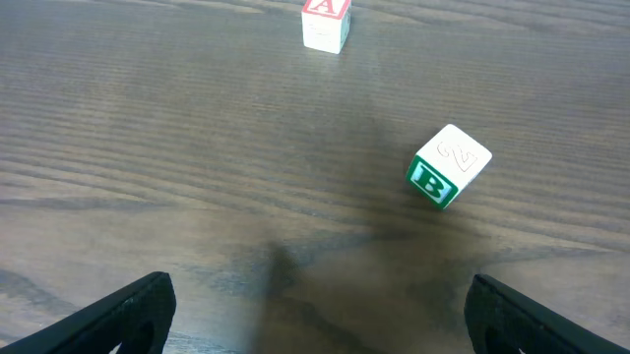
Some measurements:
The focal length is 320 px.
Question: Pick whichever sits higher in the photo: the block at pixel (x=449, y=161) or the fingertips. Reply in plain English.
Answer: In the photo, the block at pixel (x=449, y=161) appears higher than the fingertips.

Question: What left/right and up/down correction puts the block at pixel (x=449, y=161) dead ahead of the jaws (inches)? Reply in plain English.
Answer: 2.8 inches to the right and 0.2 inches up in the gripper's frame.

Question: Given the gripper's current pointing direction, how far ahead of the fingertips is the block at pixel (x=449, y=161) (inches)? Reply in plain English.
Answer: Roughly 3.4 inches.

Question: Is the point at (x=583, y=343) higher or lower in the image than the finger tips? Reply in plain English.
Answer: In the image, the point at (x=583, y=343) appears lower than the finger tips.

